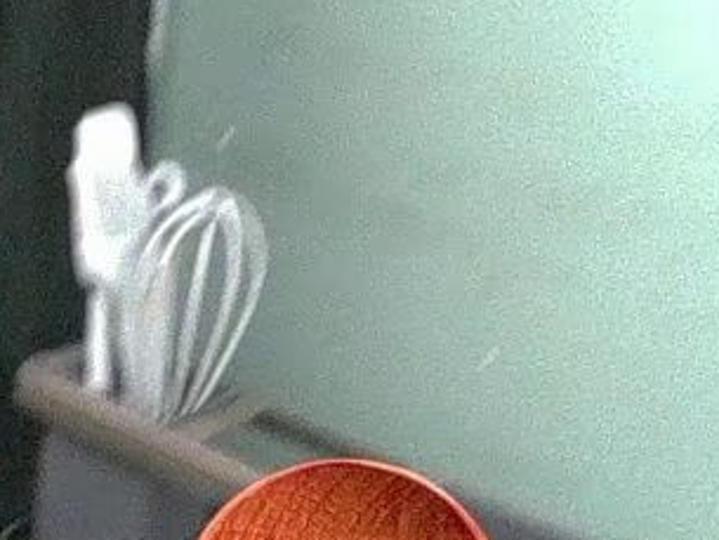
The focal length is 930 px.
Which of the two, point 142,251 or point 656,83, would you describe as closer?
point 142,251

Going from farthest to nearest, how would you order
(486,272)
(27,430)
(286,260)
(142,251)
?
(286,260)
(486,272)
(27,430)
(142,251)

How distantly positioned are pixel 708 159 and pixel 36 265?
66.9 centimetres

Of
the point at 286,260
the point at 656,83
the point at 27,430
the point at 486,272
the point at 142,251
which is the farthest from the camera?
the point at 286,260

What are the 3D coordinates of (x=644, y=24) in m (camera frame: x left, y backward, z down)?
(-0.232, -0.781, -0.201)

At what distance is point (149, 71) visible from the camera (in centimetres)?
97.1

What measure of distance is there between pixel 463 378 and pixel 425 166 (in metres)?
0.204

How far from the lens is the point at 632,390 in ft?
2.730

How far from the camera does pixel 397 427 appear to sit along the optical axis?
36.74 inches

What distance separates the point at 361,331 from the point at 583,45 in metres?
0.339

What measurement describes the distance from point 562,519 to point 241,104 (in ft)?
1.674

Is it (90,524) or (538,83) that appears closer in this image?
(90,524)

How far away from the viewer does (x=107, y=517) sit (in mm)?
351

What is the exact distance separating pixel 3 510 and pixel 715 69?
2.048 feet

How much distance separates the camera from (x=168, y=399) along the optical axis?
35.5 cm

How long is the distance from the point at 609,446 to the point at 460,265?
8.18 inches

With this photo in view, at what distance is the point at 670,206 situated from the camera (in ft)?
2.612

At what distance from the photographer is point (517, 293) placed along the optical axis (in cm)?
86.2

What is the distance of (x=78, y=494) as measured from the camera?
355mm

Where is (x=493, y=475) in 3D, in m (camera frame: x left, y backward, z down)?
(-0.125, -0.898, 0.195)

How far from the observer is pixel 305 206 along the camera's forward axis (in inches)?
36.90

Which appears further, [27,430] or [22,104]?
[22,104]

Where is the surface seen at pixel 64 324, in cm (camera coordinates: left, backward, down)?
(32.4, -99.6, 6.0)
